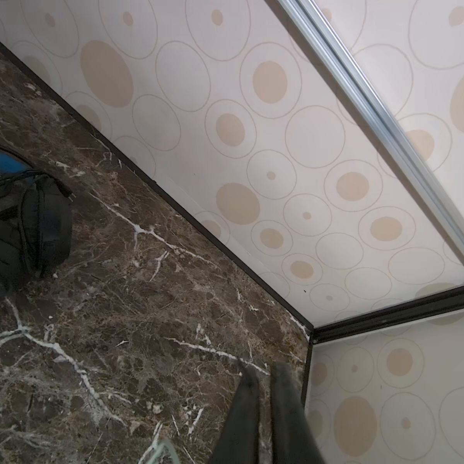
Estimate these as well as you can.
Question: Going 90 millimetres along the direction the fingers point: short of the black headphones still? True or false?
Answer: true

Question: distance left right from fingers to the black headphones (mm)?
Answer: Lining my fingers up with the black headphones takes a sideways move of 284 millimetres to the left.

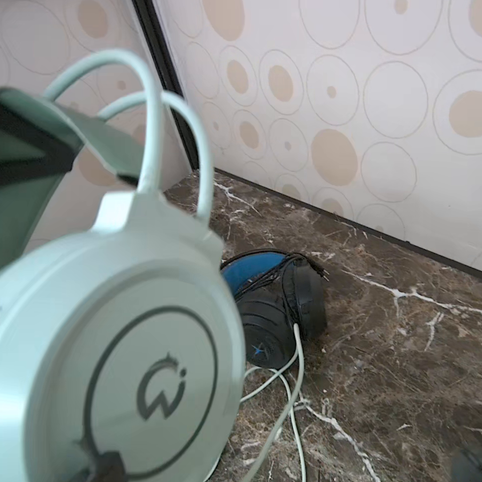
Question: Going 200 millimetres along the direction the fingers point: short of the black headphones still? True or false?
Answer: true

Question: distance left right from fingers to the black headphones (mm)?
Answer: Lining my fingers up with the black headphones takes a sideways move of 22 millimetres to the left.

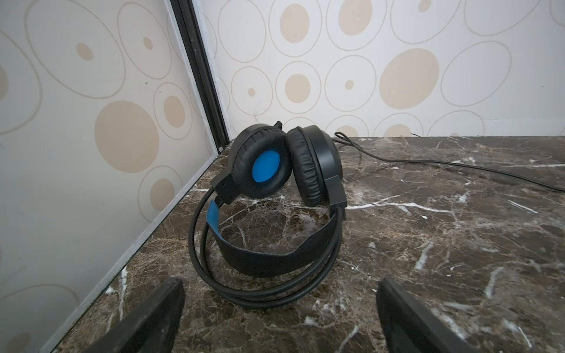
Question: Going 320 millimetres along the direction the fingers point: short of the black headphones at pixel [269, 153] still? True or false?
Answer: false

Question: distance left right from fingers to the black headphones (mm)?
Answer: Lining my fingers up with the black headphones takes a sideways move of 12 millimetres to the left.

